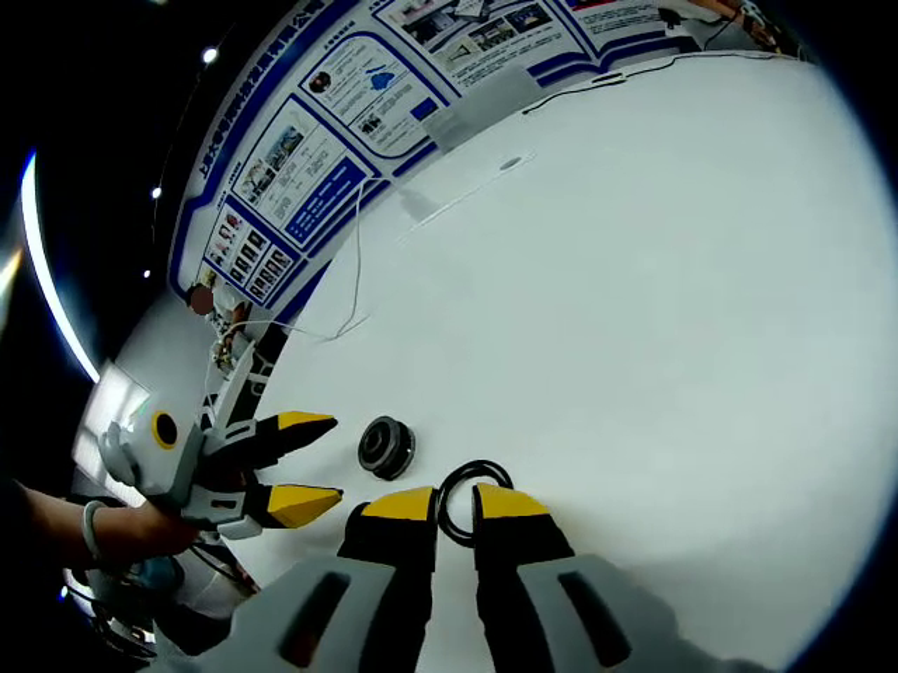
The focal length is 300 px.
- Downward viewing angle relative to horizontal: 33 deg
